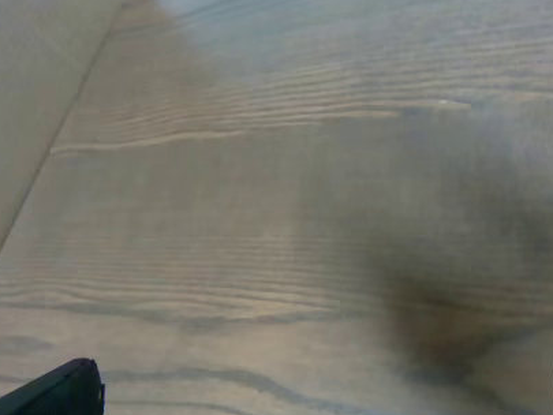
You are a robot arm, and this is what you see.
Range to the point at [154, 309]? 41.0 cm
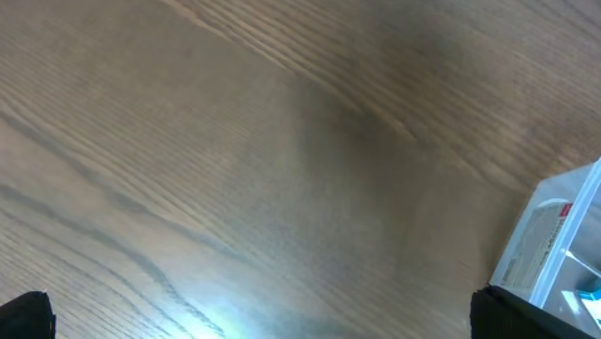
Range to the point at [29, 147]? 39.2 cm
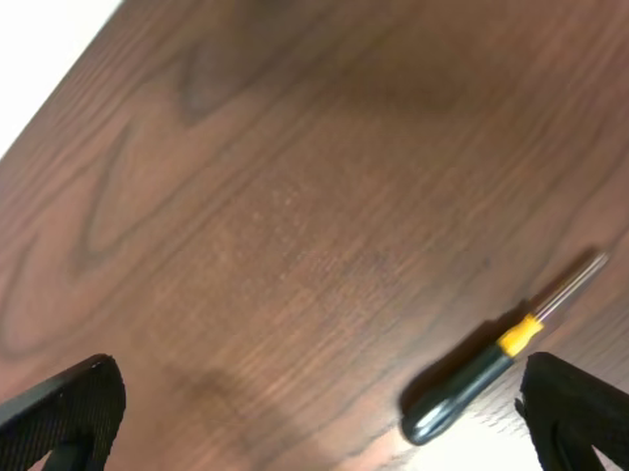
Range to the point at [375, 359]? 26.2 cm
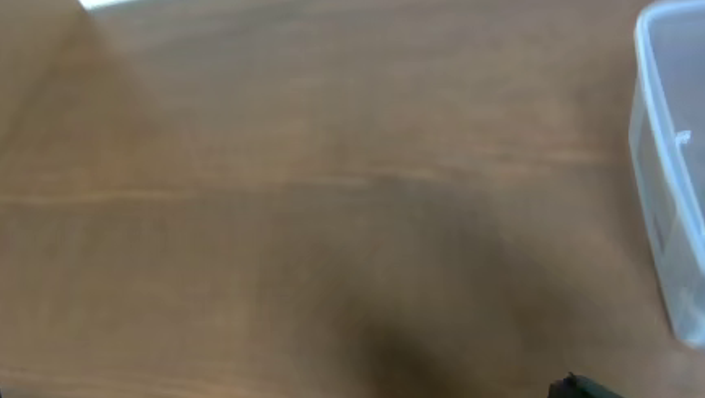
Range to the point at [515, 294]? 35.1 cm
